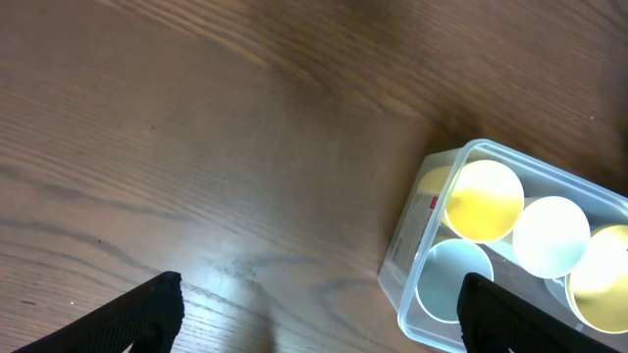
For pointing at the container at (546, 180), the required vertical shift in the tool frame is down.
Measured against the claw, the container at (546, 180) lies right.
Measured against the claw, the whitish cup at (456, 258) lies right.
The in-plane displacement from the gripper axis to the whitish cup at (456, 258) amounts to 130 millimetres to the right and 126 millimetres down.
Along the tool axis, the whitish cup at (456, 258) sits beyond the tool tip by 161 millimetres.
